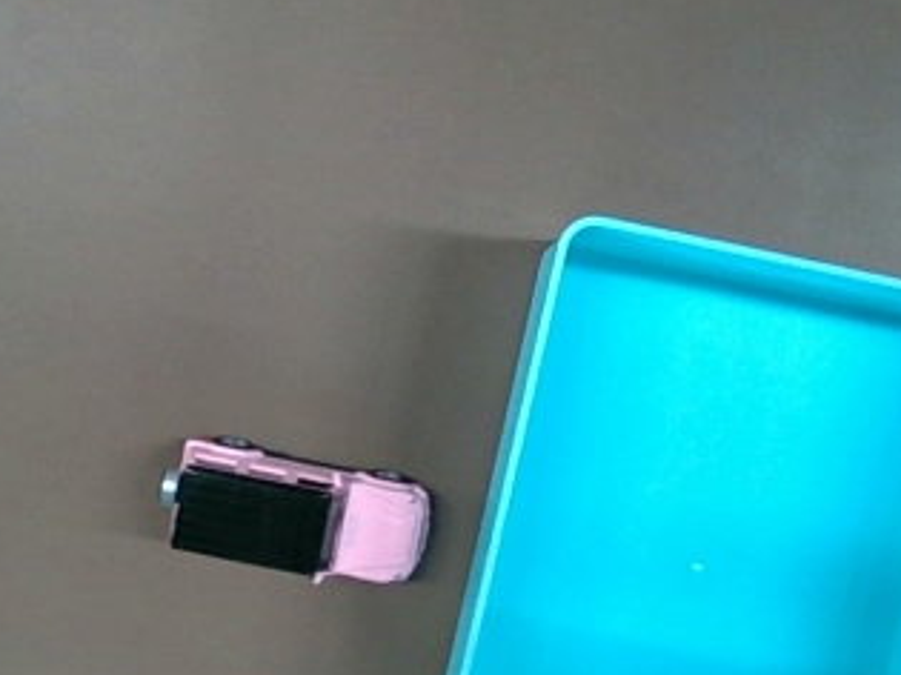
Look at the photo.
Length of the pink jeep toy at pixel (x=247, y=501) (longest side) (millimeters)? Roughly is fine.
126
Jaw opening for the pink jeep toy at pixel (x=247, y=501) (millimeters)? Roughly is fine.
50
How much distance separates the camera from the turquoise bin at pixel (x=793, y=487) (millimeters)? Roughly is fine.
545
